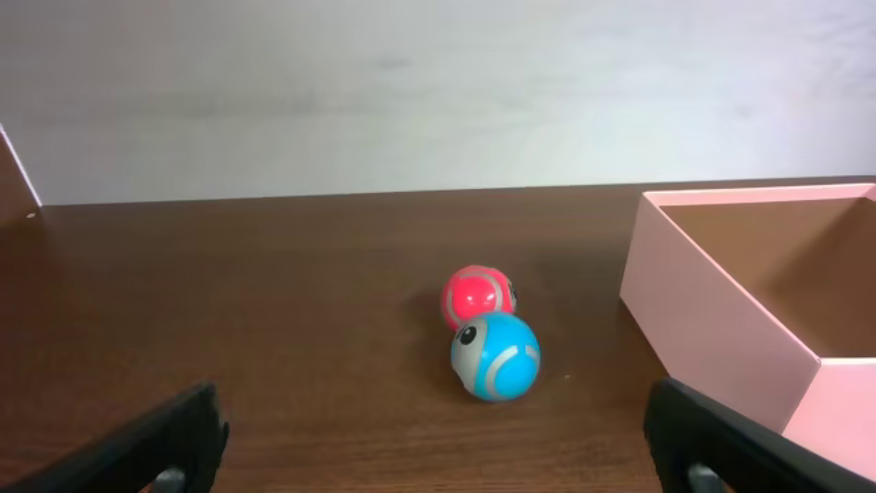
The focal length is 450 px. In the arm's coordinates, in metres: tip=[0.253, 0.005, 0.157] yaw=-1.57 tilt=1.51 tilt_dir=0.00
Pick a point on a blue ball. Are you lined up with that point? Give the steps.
Blue ball: pixel (494, 349)
Spot straight below the gripper: below the picture
Gap right in the picture: about 0.032 m
Gap up in the picture: about 0.142 m
Picture right, in the arm's axes = (cos(yaw), sin(yaw)) = (cos(-1.57), sin(-1.57)) = (0.001, -1.000)
Picture up, in the arm's axes = (-sin(yaw), cos(yaw)) = (1.000, 0.001)
Move = gap right * picture right + gap up * picture up = 0.032 * (0.001, -1.000) + 0.142 * (1.000, 0.001) = (0.142, -0.032) m
Goal = tip + move = (0.253, 0.005) + (0.142, -0.032) = (0.395, -0.027) m
Distance to move = sqrt(0.142^2 + (-0.032)^2) = 0.146 m
Lined up (within 0.02 m)? 0.146 >= 0.02, so no
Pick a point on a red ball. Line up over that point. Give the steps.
Red ball: pixel (479, 293)
Spot straight below the gripper: below the picture
Gap right in the picture: about 0.027 m
Gap up in the picture: about 0.203 m
Picture right, in the arm's axes = (cos(yaw), sin(yaw)) = (cos(-1.57), sin(-1.57)) = (0.001, -1.000)
Picture up, in the arm's axes = (-sin(yaw), cos(yaw)) = (1.000, 0.001)
Move = gap right * picture right + gap up * picture up = 0.027 * (0.001, -1.000) + 0.203 * (1.000, 0.001) = (0.203, -0.027) m
Goal = tip + move = (0.253, 0.005) + (0.203, -0.027) = (0.456, -0.022) m
Distance to move = sqrt(0.203^2 + (-0.027)^2) = 0.205 m
Lined up to begin with (within 0.02 m)? 0.205 >= 0.02, so no
